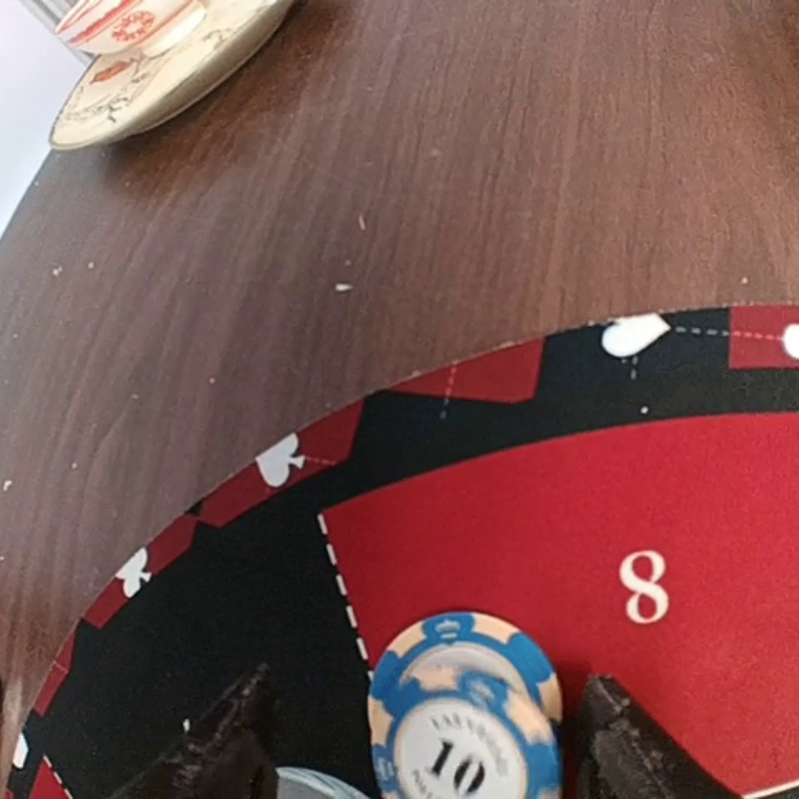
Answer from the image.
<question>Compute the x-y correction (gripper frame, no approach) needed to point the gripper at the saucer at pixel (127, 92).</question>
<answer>Left: 18.8 cm, then up: 15.7 cm</answer>
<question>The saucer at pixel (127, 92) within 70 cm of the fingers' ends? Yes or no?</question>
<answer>Yes</answer>
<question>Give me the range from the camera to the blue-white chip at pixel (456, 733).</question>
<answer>9.5 cm</answer>
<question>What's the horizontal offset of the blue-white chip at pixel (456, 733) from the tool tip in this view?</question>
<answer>Right: 0.6 cm</answer>
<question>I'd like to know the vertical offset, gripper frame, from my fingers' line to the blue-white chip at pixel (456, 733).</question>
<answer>Down: 0.8 cm</answer>
